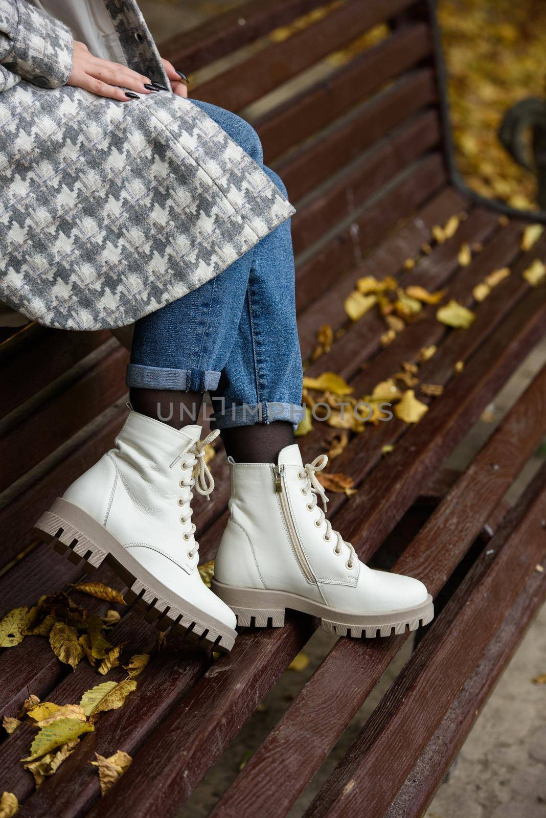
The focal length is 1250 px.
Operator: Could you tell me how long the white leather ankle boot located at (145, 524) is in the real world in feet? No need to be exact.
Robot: 1 foot
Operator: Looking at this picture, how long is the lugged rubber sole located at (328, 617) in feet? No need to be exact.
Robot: 1 foot
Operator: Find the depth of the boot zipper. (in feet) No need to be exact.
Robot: 5 feet
